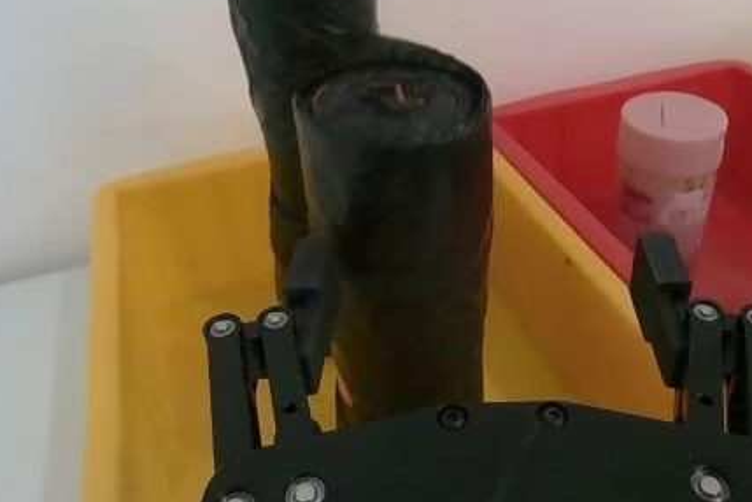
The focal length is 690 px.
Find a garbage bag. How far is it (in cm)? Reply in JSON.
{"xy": [391, 125], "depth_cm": 15.7}
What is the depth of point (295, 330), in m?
0.152
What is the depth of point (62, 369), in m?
0.320
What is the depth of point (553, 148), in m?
0.413
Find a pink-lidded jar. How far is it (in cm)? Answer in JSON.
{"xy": [672, 130], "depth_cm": 34.1}
